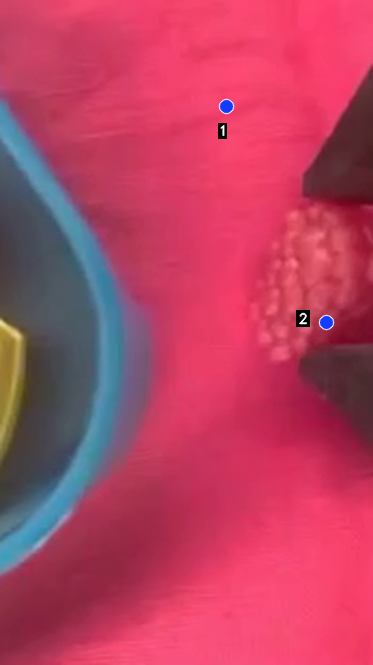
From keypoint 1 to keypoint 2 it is 43 mm.
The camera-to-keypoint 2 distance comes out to 114 mm.
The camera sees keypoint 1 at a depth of 123 mm.
